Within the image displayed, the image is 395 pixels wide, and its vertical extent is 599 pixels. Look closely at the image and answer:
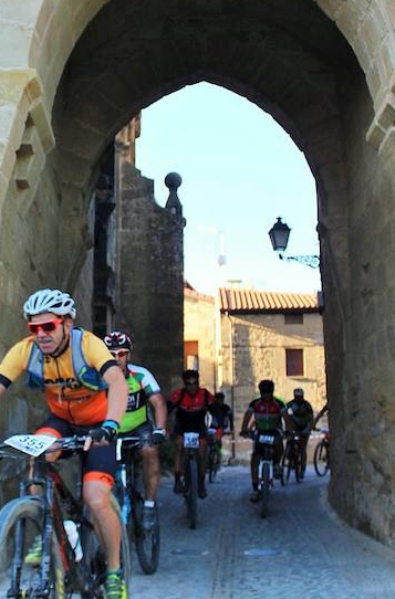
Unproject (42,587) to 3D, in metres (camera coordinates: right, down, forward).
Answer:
(-0.53, 0.98, 3.08)

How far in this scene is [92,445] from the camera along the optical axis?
134 inches

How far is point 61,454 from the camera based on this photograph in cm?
338

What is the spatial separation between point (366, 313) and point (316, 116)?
8.25 ft

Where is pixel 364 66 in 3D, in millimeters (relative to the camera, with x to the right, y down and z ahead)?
(1188, -1656, 6273)

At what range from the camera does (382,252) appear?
7.17 meters

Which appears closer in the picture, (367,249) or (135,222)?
(367,249)

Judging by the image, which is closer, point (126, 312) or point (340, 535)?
point (340, 535)

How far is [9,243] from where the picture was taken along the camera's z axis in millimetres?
5777

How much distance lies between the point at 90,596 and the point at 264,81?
7.21m

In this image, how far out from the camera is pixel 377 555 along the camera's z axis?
6501mm

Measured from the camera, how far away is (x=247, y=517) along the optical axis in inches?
354

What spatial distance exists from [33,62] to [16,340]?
1886mm

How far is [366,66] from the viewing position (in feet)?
20.4

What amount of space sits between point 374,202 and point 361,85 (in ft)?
4.74

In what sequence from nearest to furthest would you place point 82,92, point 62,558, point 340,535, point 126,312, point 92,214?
point 62,558 → point 340,535 → point 82,92 → point 92,214 → point 126,312

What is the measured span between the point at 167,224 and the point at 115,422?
1697cm

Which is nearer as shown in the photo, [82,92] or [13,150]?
[13,150]

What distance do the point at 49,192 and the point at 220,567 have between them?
3765mm

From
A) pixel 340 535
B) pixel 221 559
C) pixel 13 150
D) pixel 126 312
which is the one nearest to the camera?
pixel 13 150

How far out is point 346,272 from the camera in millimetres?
8694

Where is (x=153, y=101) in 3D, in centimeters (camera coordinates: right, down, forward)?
(-50, -226, 1001)

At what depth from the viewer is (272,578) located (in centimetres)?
557
